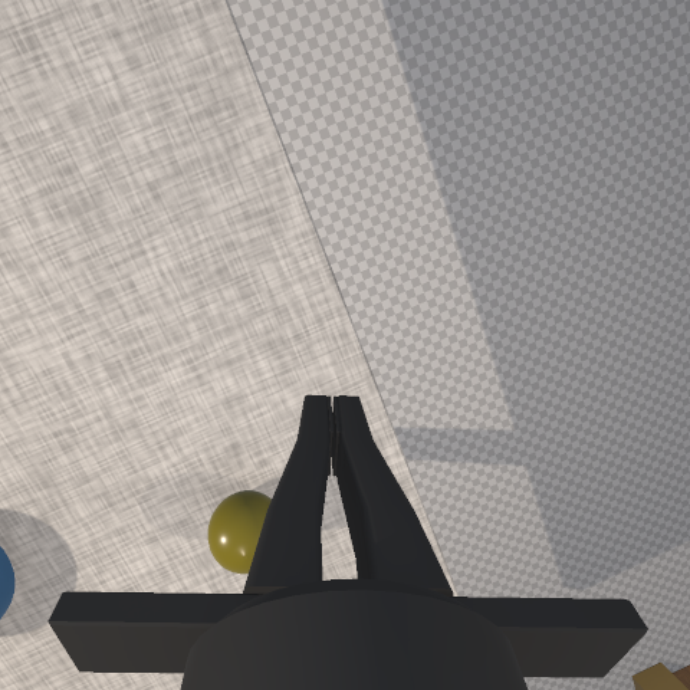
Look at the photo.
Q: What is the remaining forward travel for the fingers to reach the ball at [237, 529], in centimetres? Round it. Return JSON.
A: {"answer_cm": 6}
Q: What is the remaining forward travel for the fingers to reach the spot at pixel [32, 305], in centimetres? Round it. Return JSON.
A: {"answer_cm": 14}
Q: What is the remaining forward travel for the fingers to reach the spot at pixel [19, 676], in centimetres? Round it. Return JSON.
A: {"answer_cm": 3}
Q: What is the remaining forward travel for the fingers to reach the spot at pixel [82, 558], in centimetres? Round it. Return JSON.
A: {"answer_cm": 8}
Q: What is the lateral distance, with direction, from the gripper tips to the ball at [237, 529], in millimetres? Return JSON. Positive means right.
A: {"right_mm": -56}
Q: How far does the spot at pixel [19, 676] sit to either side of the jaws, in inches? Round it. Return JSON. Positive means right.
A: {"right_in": -10}
